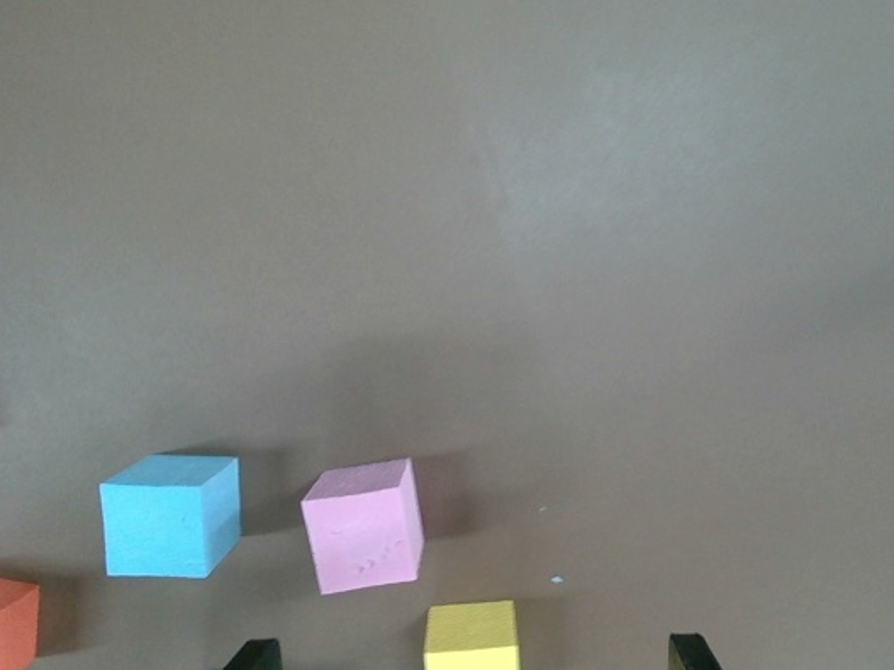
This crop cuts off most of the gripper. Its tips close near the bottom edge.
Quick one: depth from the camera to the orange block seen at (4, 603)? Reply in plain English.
The camera sees the orange block seen at (4, 603) at a depth of 42.4 cm.
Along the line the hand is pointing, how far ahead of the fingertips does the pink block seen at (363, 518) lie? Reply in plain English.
In the pointing direction, the distance still to close between the jaws and the pink block seen at (363, 518) is 23.2 cm.
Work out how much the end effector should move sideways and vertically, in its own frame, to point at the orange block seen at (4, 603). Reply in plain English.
The alignment correction needed for the orange block seen at (4, 603) in the tool frame is 32.3 cm to the left and 9.6 cm down.
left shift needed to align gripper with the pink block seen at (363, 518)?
Yes
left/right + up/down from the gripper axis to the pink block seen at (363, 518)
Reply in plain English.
In the gripper's own frame, pointing the fingers straight at the pink block seen at (363, 518) calls for a shift of 8.1 cm to the left and 3.3 cm down.
